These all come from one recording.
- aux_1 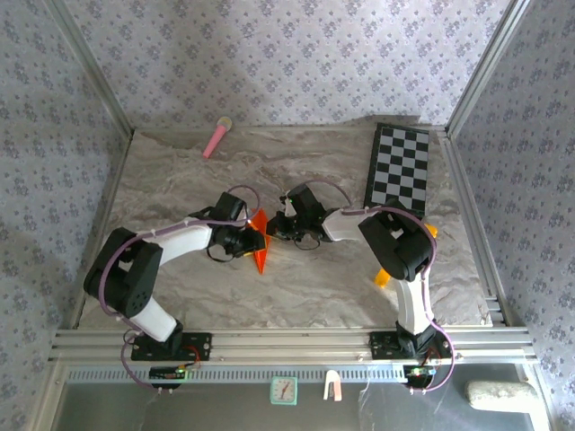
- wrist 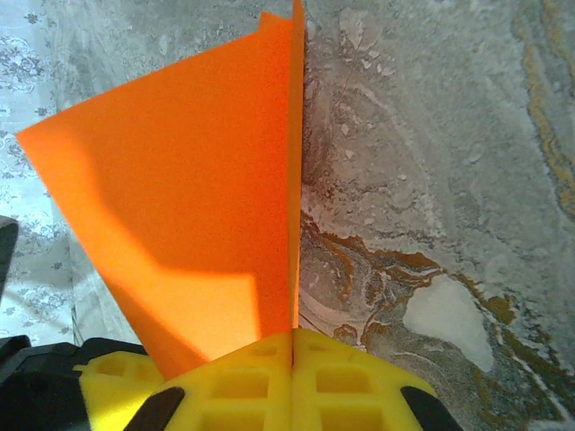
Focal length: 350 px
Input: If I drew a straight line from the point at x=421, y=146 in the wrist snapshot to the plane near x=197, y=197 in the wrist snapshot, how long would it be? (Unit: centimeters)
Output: 7.8
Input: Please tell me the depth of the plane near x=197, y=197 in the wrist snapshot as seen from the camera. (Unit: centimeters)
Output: 12.5
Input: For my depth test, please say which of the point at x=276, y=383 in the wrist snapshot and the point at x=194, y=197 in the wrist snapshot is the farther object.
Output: point at x=194, y=197 in the wrist snapshot
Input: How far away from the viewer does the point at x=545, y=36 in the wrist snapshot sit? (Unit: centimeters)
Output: 6.0
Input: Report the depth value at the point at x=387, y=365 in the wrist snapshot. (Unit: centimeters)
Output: 7.1
